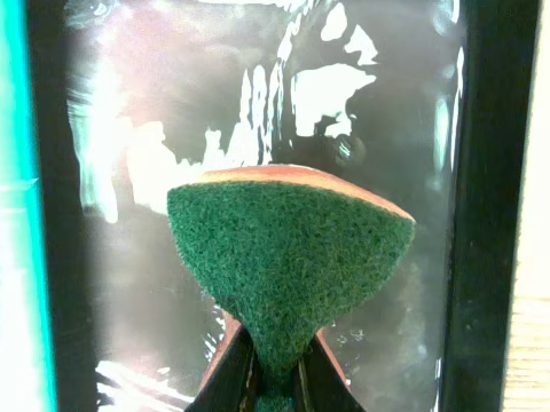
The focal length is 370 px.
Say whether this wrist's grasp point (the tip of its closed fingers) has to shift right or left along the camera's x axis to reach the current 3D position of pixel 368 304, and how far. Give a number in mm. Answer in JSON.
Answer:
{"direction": "right", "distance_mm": 47}

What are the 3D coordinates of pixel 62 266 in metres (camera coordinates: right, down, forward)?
(-0.110, 0.031, 0.191)

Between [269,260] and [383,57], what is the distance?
0.134m

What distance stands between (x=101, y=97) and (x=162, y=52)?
0.122ft

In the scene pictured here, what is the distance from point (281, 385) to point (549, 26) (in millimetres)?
195

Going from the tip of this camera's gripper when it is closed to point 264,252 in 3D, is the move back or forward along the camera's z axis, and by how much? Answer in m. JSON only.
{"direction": "back", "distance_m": 0.019}

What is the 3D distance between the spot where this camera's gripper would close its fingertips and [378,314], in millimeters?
109

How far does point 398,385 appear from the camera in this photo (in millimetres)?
192

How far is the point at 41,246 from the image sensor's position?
0.623 ft

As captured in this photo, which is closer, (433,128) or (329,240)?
(329,240)

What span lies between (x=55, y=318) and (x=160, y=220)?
7.9cm

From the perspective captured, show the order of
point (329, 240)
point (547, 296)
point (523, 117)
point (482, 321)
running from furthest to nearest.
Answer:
1. point (547, 296)
2. point (482, 321)
3. point (523, 117)
4. point (329, 240)

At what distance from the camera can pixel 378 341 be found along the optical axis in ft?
0.622

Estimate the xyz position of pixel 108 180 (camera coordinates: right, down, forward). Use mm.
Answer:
(-83, -13, 184)

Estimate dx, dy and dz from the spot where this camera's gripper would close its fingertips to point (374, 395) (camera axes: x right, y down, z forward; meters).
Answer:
(0.052, 0.065, 0.099)

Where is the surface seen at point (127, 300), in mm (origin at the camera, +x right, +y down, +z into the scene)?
(-77, 49, 193)

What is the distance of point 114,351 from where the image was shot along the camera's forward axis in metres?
0.197

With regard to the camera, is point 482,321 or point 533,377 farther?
point 533,377

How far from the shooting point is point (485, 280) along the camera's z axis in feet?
0.527

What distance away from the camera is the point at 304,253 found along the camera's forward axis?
2.97 inches

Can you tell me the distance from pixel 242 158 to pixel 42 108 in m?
0.101

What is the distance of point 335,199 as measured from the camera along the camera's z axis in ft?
0.251

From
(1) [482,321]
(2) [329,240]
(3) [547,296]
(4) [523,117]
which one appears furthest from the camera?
(3) [547,296]

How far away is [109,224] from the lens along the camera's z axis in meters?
0.188

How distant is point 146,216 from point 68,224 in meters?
0.041

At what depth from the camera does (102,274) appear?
19.1 centimetres

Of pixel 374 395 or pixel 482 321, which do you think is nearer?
pixel 482 321
